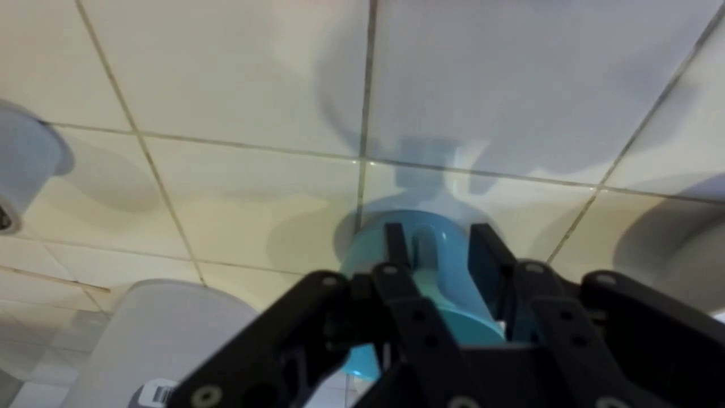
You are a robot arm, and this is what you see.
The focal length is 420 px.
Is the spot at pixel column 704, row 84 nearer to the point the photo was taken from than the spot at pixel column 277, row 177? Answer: yep
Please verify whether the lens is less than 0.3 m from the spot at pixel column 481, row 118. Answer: yep
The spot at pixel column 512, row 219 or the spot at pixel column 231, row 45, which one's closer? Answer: Out of the spot at pixel column 231, row 45 and the spot at pixel column 512, row 219, closest to the camera is the spot at pixel column 231, row 45.
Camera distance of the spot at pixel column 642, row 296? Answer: The spot at pixel column 642, row 296 has a depth from the camera of 0.112 m.
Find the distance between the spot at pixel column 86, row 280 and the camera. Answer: The scene depth at the spot at pixel column 86, row 280 is 0.327 m.
